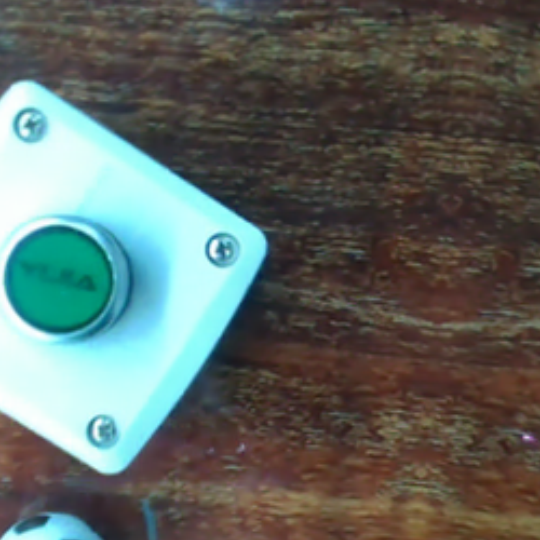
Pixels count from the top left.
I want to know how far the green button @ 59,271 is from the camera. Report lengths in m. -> 0.217
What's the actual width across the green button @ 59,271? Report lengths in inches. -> 0.9
